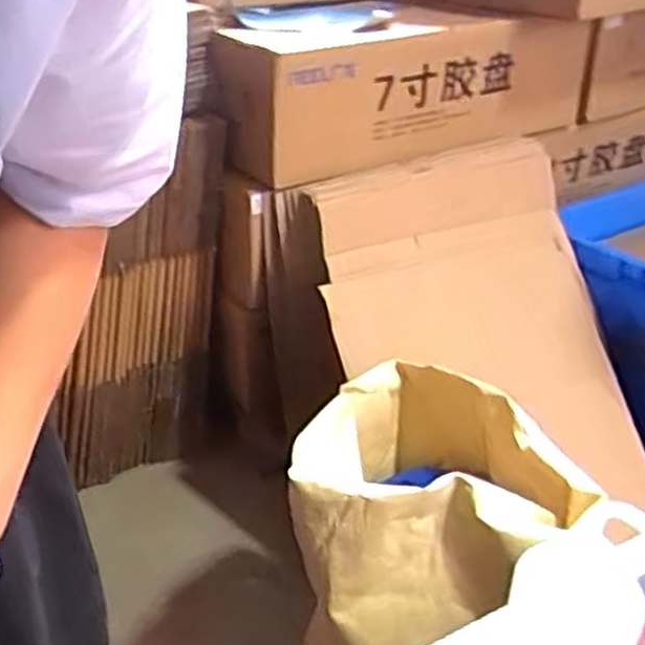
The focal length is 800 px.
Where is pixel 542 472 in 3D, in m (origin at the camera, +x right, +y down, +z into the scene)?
(0.216, 0.150, 0.848)

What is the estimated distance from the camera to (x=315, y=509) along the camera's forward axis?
2.381ft

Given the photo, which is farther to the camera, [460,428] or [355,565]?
[460,428]

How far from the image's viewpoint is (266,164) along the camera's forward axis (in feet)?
3.696

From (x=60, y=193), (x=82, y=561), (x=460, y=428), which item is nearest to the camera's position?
(x=60, y=193)

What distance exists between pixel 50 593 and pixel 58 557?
24mm

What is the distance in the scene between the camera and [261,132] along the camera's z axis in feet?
3.666

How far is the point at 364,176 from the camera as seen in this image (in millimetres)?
1203

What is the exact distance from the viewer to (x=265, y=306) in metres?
1.241

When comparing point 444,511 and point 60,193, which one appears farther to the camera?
point 444,511

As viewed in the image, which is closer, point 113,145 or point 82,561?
point 113,145

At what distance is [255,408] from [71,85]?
1.116m

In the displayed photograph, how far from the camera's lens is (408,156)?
1228 mm

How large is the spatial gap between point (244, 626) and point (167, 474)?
0.321m

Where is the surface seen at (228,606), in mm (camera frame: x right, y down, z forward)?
(-143, 417, 1185)

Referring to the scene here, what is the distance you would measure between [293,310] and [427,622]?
0.542m

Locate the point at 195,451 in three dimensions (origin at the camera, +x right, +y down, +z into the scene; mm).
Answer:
(-225, 225, 1390)

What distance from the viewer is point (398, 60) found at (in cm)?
116.8

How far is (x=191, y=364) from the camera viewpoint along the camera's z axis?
4.421ft

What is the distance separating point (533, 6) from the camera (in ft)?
4.000

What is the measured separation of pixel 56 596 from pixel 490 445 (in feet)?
1.748

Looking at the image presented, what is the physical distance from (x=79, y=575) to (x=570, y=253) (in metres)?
0.952

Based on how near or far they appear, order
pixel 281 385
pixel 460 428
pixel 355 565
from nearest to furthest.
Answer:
pixel 355 565 < pixel 460 428 < pixel 281 385
